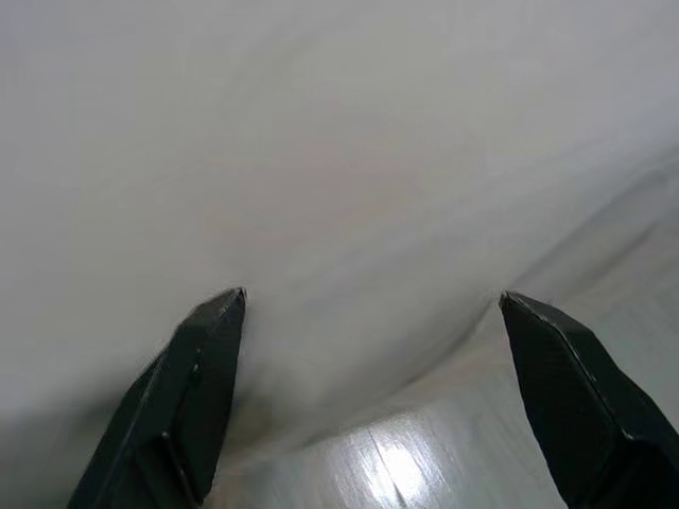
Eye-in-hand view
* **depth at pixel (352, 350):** 11.6 centimeters
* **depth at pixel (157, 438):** 6.6 centimeters
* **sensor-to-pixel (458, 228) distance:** 11.8 centimeters
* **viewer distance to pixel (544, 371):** 9.1 centimeters
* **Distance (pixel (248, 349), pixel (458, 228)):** 6.4 centimeters
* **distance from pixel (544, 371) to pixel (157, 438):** 7.6 centimeters
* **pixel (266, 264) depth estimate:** 11.1 centimeters
